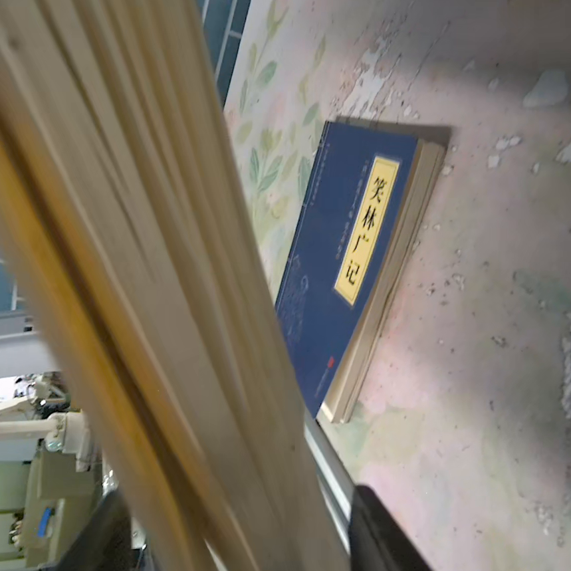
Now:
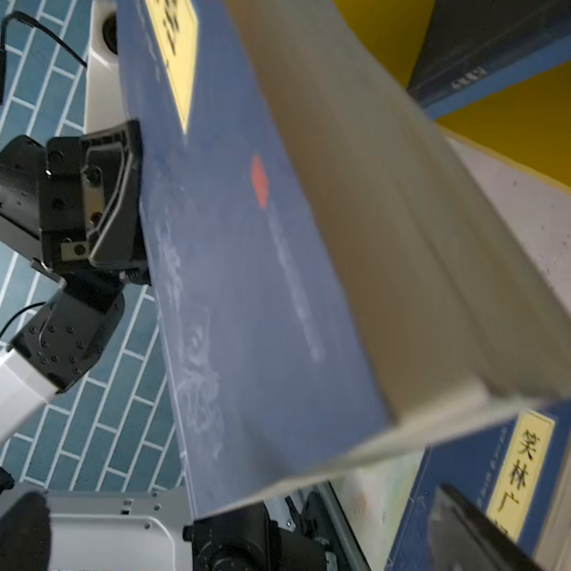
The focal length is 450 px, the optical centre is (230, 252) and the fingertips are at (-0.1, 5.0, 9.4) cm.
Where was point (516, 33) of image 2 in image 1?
out of view
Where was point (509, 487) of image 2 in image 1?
[362, 230]
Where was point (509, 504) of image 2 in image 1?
[361, 244]
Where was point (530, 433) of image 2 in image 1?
[380, 179]
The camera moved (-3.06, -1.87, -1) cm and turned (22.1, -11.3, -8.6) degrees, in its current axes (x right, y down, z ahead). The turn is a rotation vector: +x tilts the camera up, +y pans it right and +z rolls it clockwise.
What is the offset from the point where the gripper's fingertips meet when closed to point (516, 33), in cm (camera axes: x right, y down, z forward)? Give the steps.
In image 1: out of view, so can't triangulate
Estimated depth ≈ 18.5 cm
Right of the camera ≈ 11.8 cm
Down from the camera ≈ -8.5 cm
From the fingertips = (right, down, depth) − fingertips = (11.8, -8.5, 18.5) − (-0.1, 5.0, 9.4) = (11.9, -13.5, 9.1) cm
Between the fingers? no
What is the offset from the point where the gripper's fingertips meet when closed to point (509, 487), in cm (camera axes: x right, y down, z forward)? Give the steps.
In image 1: (362, 230)
Lens distortion: small
Without the rotation = (362, 230) rotated by (-22.1, 11.3, 8.6) degrees = (468, 447)
Shift in x = 468 − 509 = -41 px
Pixels from centre = 468 − 230 = 238 px
Depth = (focal length × move right − pixels from centre × move ahead) ÷ shift = (450 × (-3.06) − 238 × (-1)) ÷ (-41) = (-1377 − (-238)) ÷ (-41) = -1139 ÷ (-41) = 27.8 cm
Right of the camera ≈ 17.2 cm
Down from the camera ≈ 13.5 cm
From the fingertips = (right, down, depth) − fingertips = (17.2, 13.5, 27.8) − (-0.1, 5.0, 9.4) = (17.3, 8.5, 18.4) cm
Between the fingers? no
